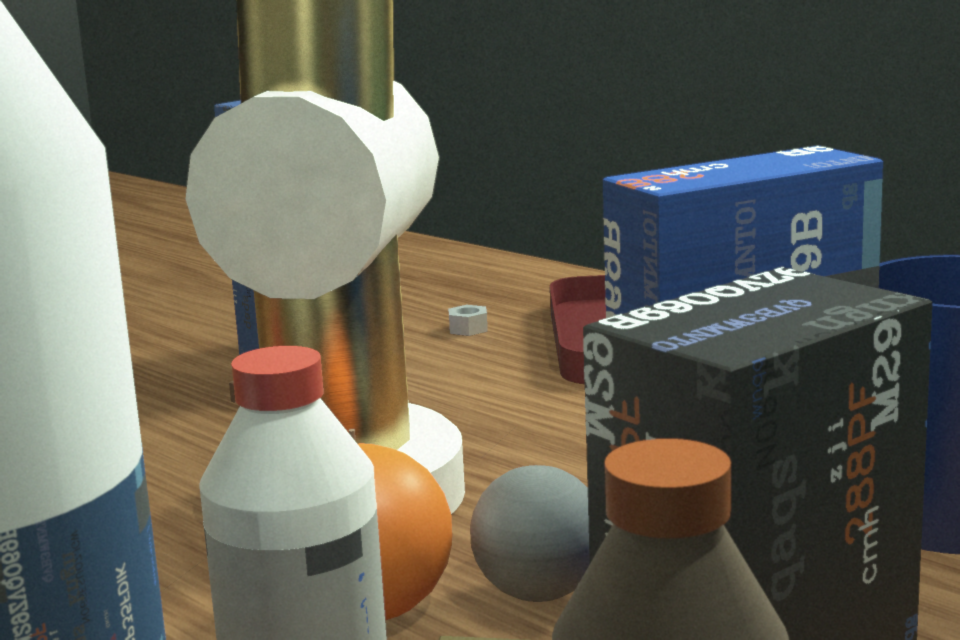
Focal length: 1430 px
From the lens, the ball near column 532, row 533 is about 575 millimetres away.
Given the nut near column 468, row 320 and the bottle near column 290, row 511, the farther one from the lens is the nut.
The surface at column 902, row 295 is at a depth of 456 millimetres.
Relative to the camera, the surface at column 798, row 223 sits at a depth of 516 millimetres.
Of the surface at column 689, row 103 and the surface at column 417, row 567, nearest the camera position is the surface at column 417, row 567.
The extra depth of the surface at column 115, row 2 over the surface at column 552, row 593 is 2490 millimetres.
